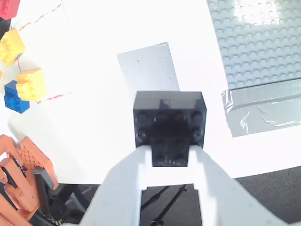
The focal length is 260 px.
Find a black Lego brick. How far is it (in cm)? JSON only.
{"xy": [169, 123], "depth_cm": 11.4}
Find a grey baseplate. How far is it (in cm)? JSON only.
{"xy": [258, 42], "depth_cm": 20.0}
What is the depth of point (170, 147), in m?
0.113
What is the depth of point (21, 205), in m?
0.293
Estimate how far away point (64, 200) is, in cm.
34.4
